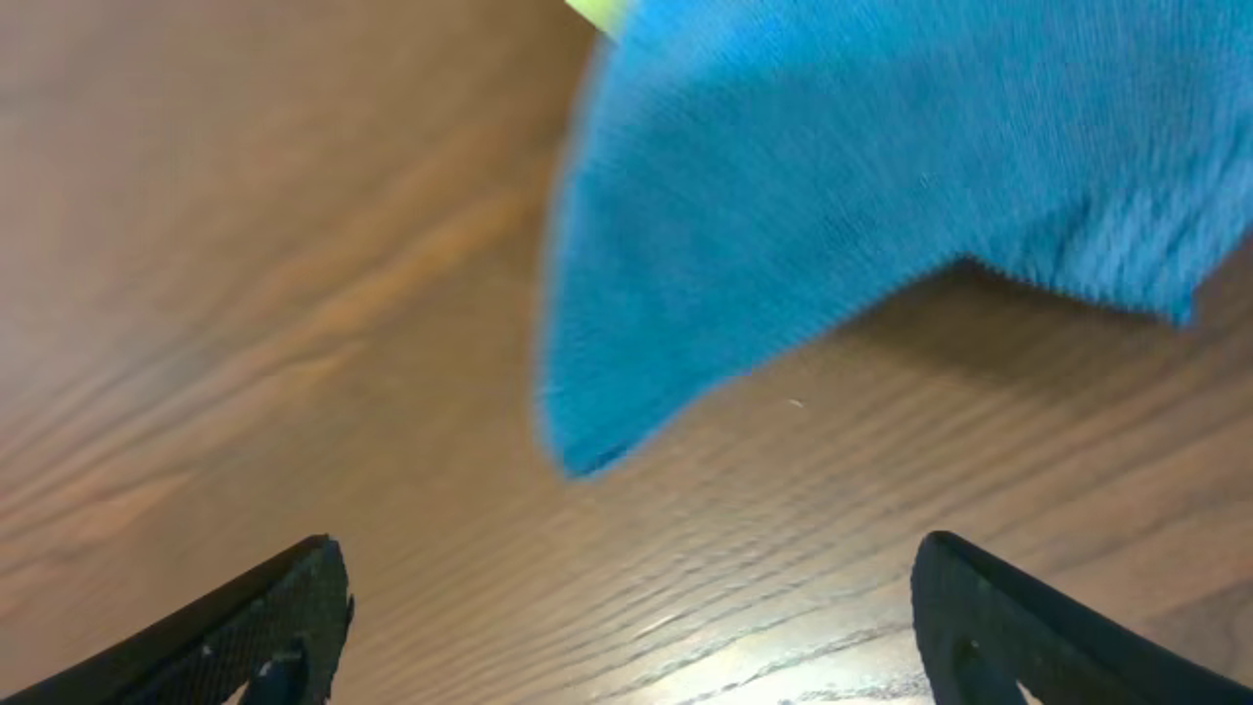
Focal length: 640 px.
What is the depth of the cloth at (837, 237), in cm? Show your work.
Real size ≈ 15.5 cm
Edges: (553, 237), (1240, 237)
Apparent size = 1240 − 553 = 687 px
Depth = focal length × real size / apparent size = 640 × 15.5 / 687 = 14.4 cm
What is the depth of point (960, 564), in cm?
8.3
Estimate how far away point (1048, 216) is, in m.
0.140
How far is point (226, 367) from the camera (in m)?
0.259
